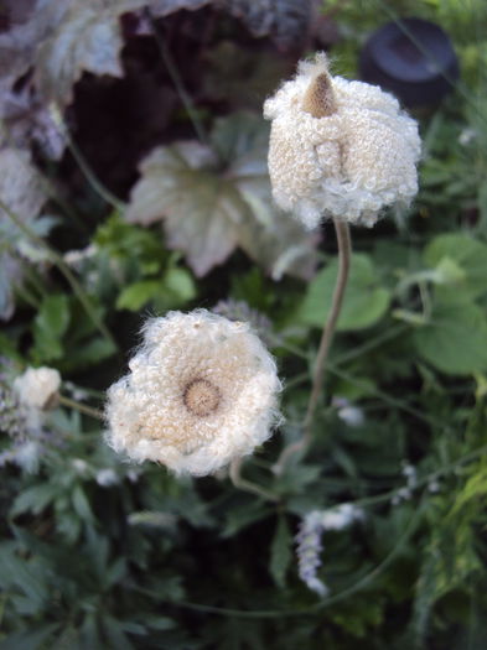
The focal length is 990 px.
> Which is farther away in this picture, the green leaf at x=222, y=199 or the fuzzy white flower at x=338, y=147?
The green leaf
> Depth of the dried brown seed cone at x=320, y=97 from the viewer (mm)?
180 mm
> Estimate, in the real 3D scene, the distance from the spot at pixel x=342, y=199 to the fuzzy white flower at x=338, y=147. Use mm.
10 mm
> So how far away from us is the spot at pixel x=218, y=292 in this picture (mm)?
315 mm
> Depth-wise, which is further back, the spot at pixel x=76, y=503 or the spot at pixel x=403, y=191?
The spot at pixel x=76, y=503
